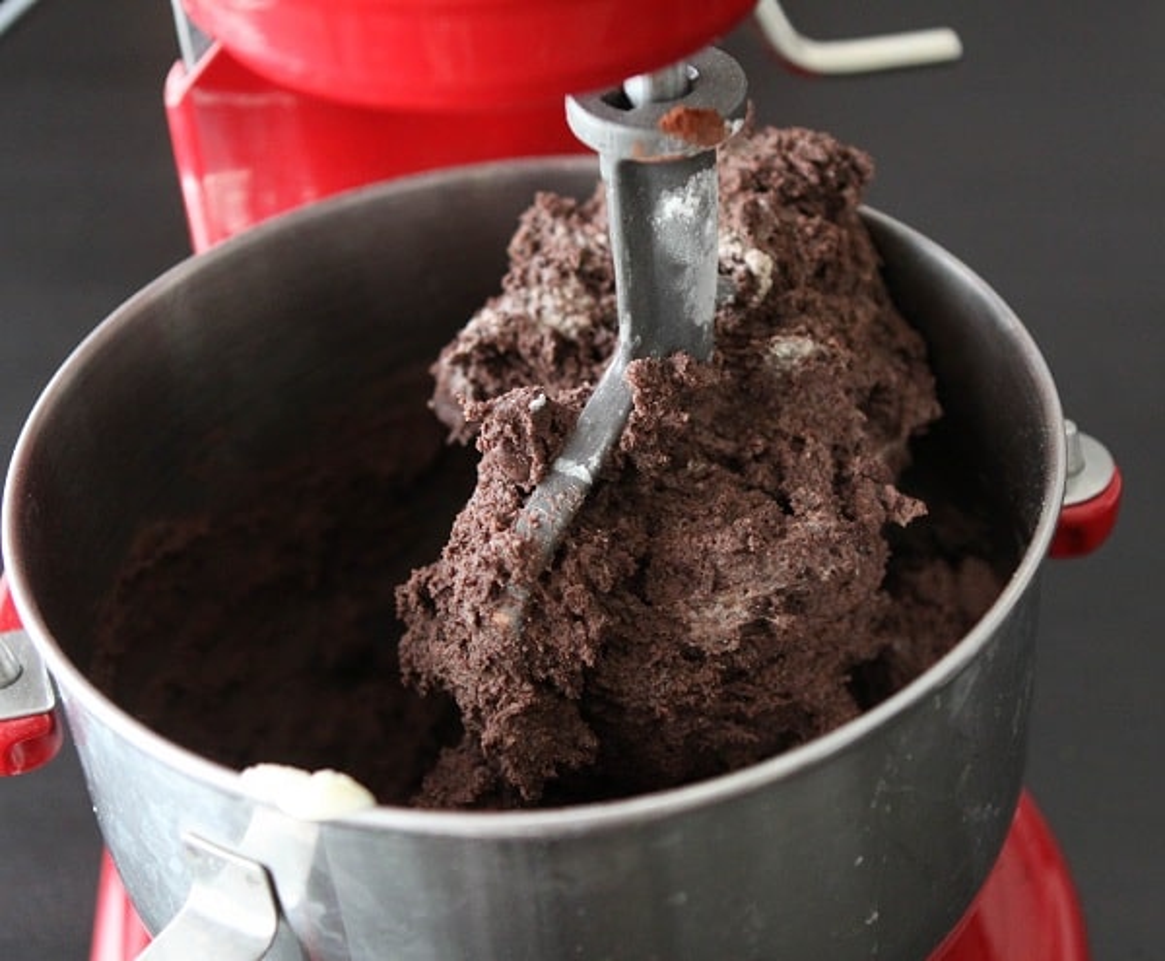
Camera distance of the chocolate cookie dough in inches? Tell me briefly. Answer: Close to 21.2 inches.
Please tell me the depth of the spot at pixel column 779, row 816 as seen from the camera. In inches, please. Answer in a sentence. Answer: The camera is 18.7 inches from the spot at pixel column 779, row 816.
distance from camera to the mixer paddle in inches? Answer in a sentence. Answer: Its depth is about 19.8 inches.
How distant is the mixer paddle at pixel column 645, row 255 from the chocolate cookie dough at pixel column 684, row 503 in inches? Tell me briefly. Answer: About 2.5 inches, straight-line.
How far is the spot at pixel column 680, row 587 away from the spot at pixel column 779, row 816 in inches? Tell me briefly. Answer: Looks like 3.0 inches.
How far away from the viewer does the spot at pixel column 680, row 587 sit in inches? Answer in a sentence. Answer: I'd say 21.1 inches.
